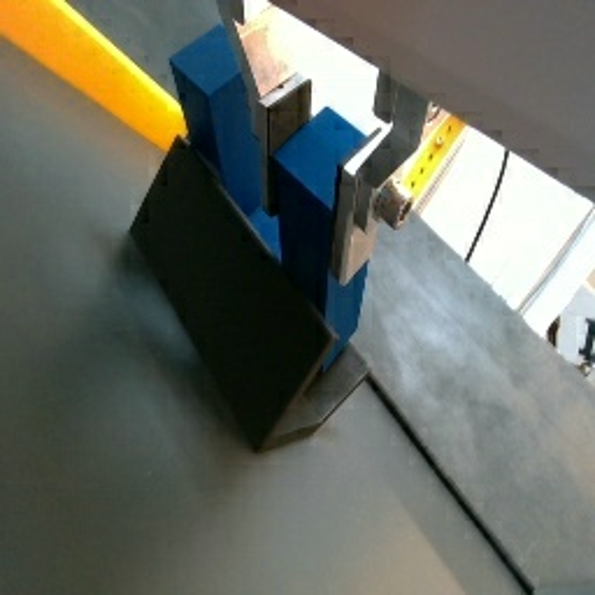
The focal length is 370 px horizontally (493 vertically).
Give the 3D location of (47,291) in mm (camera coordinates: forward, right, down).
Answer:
(122, -82, -2)

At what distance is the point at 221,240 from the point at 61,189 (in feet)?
0.270

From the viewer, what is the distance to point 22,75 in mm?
236

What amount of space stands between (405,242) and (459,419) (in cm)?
17.9

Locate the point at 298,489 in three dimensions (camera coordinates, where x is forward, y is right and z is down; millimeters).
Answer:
(154, 3, 60)

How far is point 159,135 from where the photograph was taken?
1.237 ft

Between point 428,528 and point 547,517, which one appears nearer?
point 428,528

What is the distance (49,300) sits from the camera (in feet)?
0.395

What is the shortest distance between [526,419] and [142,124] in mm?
438

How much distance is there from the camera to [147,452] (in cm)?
10.8

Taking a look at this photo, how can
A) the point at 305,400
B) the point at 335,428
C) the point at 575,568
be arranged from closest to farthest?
the point at 305,400 → the point at 335,428 → the point at 575,568

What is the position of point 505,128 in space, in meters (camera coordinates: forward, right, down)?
(0.063, 0.038, -0.023)

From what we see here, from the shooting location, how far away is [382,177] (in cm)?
10.7

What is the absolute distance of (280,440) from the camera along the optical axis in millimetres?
162

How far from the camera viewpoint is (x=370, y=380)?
1.195 feet

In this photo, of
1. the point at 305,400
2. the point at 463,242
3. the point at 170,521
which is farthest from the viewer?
the point at 463,242

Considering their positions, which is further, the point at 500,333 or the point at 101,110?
the point at 500,333

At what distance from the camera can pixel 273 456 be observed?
156mm

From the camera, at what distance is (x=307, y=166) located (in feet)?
0.426

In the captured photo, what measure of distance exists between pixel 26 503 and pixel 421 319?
15.05 inches

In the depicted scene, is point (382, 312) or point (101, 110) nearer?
point (101, 110)

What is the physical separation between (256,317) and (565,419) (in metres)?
0.366

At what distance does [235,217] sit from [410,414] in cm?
25.3
